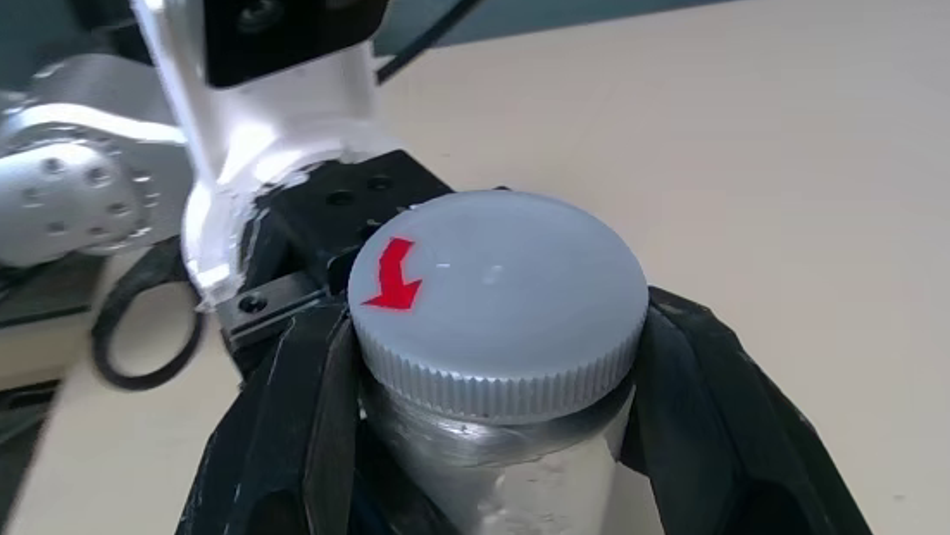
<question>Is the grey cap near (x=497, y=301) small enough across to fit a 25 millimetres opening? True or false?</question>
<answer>false</answer>
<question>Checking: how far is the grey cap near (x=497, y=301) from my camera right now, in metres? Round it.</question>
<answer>0.11 metres</answer>
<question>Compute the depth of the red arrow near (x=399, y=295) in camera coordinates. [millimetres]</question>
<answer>119 millimetres</answer>
